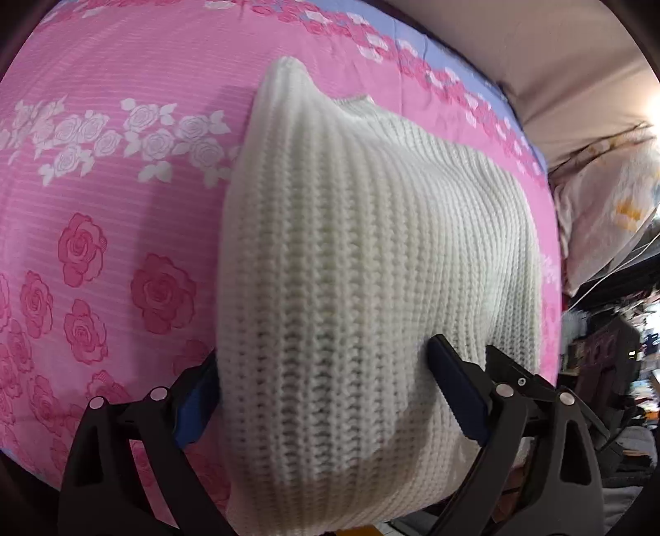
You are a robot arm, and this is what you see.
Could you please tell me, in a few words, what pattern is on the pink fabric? Roses and thin stripes
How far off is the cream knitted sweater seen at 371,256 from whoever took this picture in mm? roughly 89 mm
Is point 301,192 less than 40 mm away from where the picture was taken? no
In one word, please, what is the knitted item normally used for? Clothing
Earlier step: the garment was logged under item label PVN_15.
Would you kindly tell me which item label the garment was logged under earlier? The garment was logged under item label PVN_15.
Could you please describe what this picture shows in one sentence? A cream knitted garment lies over a pink floral surface, with dark gripper fingers on either side of it and some clutter at the right edge.
